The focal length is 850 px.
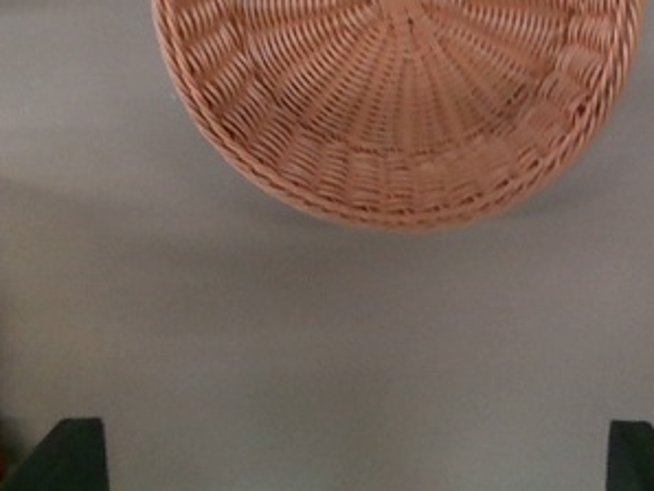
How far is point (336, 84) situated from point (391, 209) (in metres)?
0.091

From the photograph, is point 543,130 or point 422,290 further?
point 422,290

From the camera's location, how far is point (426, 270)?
2.035ft

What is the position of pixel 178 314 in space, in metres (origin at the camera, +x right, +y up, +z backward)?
(-0.108, -0.050, -0.661)

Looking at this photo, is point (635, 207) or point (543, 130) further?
point (635, 207)

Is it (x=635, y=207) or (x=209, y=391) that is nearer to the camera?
(x=635, y=207)

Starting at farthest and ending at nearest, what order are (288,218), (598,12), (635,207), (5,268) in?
(5,268) → (288,218) → (635,207) → (598,12)

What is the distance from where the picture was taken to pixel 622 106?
1.814 ft

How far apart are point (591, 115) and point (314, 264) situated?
0.758 ft

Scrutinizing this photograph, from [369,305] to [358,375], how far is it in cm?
6.0

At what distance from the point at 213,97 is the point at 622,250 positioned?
11.92 inches

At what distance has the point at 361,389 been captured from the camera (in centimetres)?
66.6

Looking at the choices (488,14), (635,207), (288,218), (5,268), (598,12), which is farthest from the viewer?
(5,268)

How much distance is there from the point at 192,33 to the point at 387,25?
0.404 feet

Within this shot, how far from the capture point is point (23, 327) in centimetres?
68.3

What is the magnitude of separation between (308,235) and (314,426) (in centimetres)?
16.0

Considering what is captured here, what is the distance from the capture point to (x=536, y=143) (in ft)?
1.751

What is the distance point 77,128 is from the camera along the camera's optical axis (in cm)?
61.4

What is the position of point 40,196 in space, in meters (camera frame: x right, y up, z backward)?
(-0.204, 0.037, -0.639)

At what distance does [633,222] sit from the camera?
584 mm

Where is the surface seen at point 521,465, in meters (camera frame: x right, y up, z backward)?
(0.153, -0.172, -0.673)

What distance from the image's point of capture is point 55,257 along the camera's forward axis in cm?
65.6

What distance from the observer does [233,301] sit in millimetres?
651
